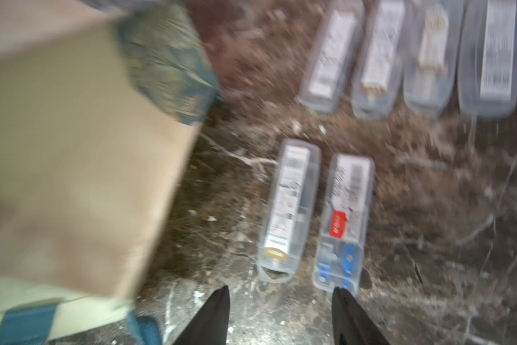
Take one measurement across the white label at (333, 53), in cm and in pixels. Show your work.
True size ≈ 2.9 cm
Endpoints: (321, 49), (345, 57)
Apparent size = √((345 − 321)² + (57 − 49)²) = 25 px
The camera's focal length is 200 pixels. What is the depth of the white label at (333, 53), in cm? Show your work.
Distance from the camera = focal length × true size ÷ apparent size = 200 × 2.9 ÷ 25 = 23.2 cm
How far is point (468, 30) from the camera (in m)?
0.215
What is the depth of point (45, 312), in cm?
21.3
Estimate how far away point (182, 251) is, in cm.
24.0
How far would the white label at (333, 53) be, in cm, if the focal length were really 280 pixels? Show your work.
Distance from the camera = focal length × true size ÷ apparent size = 280 × 2.9 ÷ 25 = 32.5 cm
